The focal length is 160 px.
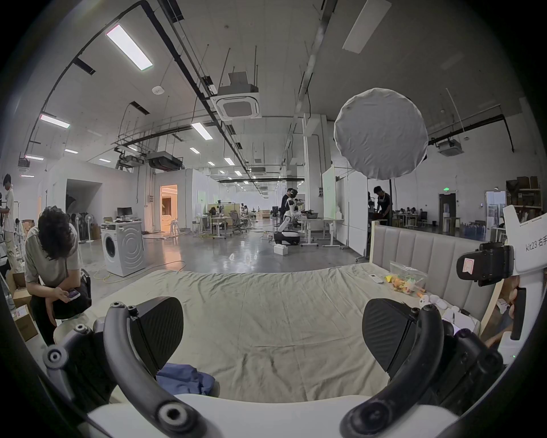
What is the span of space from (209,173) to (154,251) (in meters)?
5.26

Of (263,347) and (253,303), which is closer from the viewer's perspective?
(263,347)

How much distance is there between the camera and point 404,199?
7.21 meters

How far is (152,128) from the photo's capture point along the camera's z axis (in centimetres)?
533.4

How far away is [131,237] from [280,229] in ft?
11.53

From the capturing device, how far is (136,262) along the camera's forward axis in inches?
78.44

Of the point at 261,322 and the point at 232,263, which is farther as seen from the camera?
the point at 232,263

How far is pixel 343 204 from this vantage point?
156.50 inches

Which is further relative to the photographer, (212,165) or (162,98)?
(212,165)

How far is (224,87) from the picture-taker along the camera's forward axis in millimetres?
2563

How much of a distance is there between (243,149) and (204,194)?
3243mm

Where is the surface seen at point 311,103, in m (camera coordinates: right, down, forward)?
(1.439, -4.421, 5.079)

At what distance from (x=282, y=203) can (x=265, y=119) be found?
444.7 centimetres

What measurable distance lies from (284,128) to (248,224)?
15.960 ft

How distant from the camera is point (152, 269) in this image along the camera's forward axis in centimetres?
232.0

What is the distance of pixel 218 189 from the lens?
7708mm

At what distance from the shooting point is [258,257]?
11.025 ft

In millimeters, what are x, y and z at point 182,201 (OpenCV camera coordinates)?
(-4140, -832, 6623)

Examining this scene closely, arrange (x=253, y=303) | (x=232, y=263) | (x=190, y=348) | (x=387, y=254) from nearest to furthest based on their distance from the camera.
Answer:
(x=190, y=348) < (x=253, y=303) < (x=387, y=254) < (x=232, y=263)

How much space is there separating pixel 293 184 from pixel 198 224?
4823mm

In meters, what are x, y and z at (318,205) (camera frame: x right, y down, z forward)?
(1.704, -0.536, 6.049)

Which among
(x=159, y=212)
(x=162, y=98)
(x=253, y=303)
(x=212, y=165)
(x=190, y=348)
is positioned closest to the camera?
(x=190, y=348)

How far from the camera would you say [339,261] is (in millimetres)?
2794
